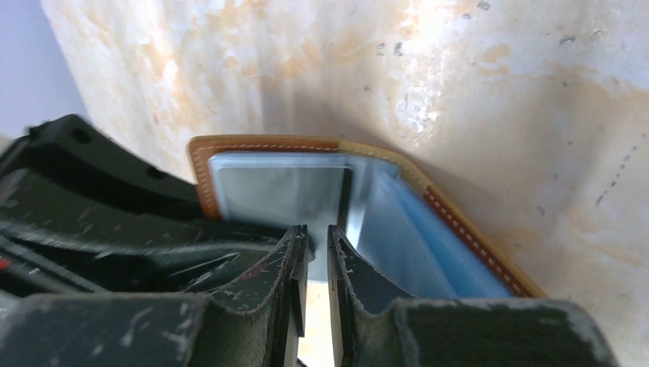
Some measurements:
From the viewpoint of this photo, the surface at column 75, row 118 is 14 centimetres away.
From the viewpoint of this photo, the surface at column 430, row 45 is 10 centimetres away.
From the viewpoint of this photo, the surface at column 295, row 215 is 15 centimetres away.
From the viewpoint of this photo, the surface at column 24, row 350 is 3 centimetres away.
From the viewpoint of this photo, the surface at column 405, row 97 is 11 centimetres away.
